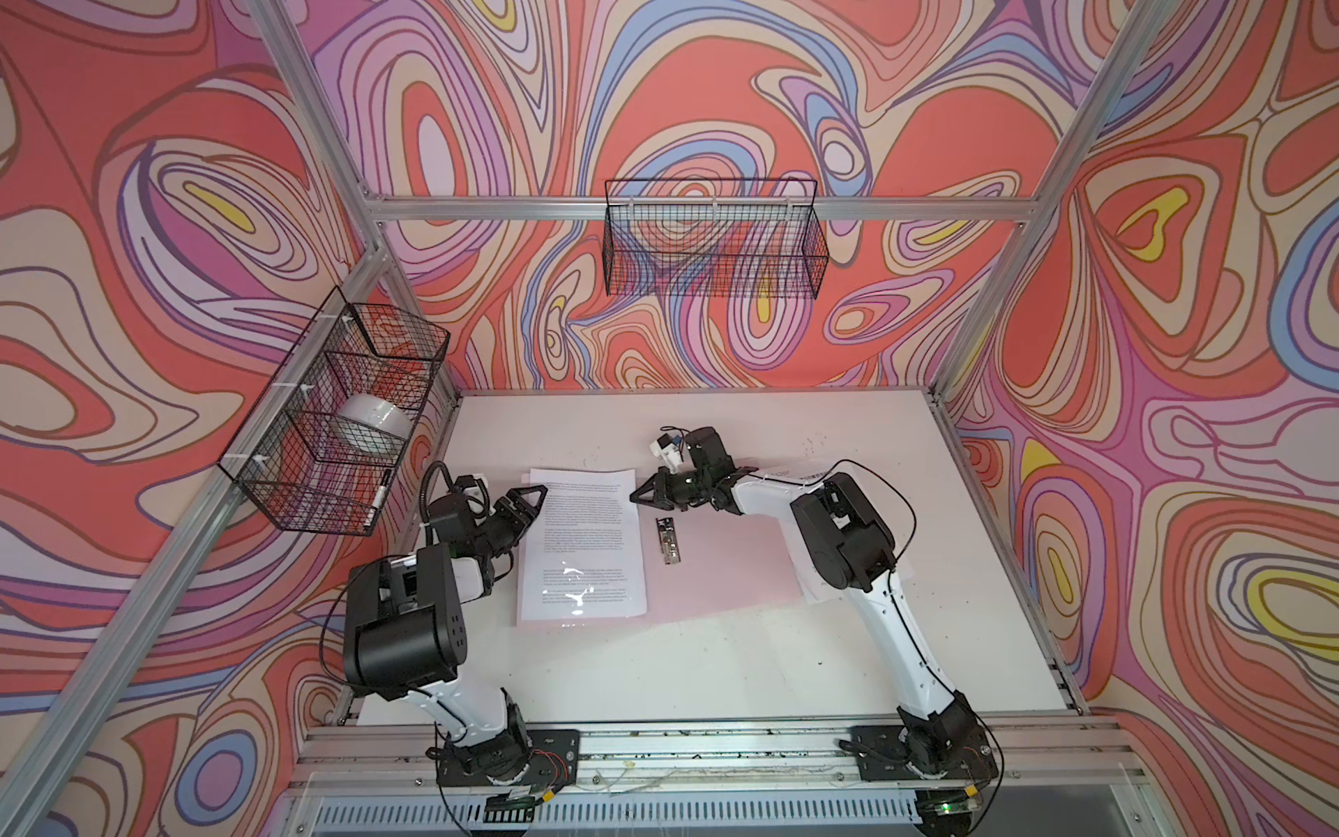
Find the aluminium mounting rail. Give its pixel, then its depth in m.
(333, 758), 0.755 m
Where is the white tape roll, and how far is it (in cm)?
(374, 423), 74.7 cm
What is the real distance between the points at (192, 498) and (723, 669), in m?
0.750
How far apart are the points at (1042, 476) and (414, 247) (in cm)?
125.8
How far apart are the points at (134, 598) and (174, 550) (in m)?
0.056
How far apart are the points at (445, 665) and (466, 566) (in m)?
0.260
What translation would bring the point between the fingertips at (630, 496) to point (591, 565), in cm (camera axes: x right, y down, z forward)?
-6.2, 11.1, -10.1
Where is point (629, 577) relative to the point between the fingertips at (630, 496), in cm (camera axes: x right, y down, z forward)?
0.7, 13.2, -10.6
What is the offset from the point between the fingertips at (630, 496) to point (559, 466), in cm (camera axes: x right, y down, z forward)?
-15.5, -5.8, 6.2
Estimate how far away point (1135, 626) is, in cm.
74.0
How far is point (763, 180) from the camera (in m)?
0.924
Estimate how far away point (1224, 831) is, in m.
0.630
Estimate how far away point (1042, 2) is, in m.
0.733
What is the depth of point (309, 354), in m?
0.754
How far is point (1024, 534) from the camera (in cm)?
98.9
